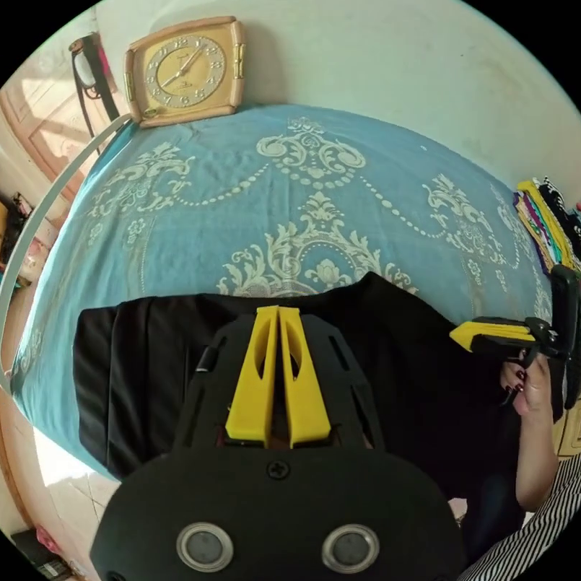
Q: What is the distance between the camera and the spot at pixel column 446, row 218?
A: 48.2 centimetres
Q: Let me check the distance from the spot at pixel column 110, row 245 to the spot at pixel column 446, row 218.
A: 89.5 centimetres
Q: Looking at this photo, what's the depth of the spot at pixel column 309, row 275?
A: 36.4 centimetres
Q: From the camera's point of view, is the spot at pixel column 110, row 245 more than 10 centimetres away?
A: Yep
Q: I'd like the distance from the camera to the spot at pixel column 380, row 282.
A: 32.7 centimetres
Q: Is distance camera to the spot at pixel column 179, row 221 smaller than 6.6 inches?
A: Nope
